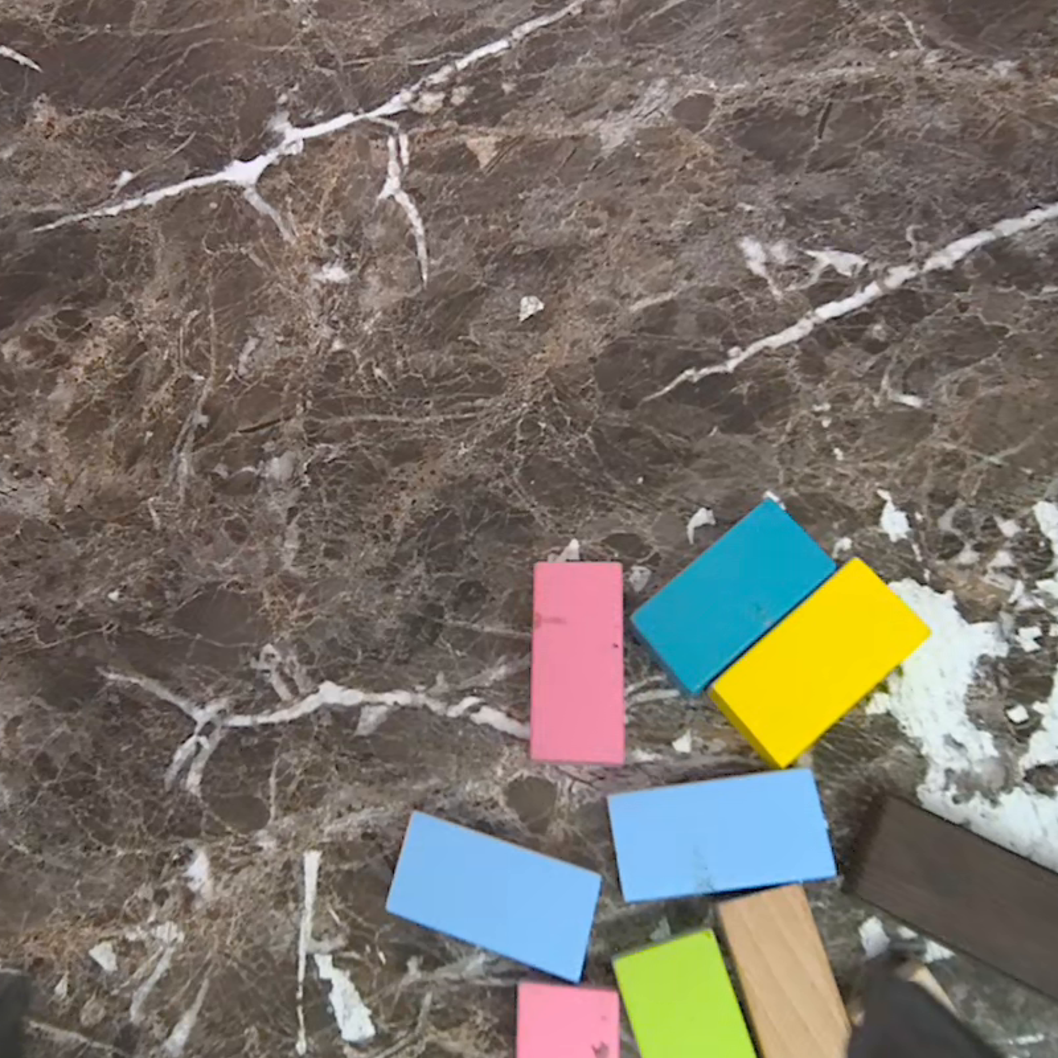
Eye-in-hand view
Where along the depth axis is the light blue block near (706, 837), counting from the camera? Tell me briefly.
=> Maybe 259mm.
